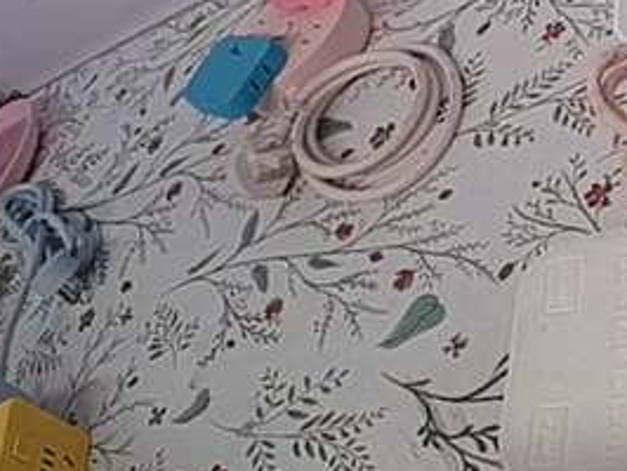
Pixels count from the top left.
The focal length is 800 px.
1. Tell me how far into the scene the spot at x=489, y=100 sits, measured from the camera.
About 396 mm.
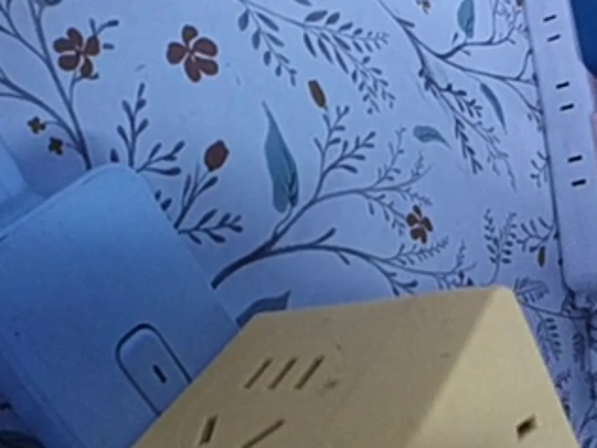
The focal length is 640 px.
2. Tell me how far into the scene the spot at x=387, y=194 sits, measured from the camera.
About 220 mm.
